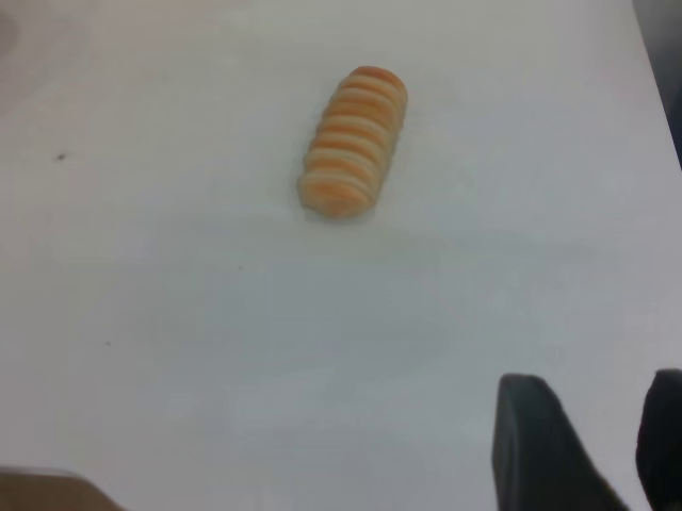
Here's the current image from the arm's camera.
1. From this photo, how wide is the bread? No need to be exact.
Roughly 0.06 m.
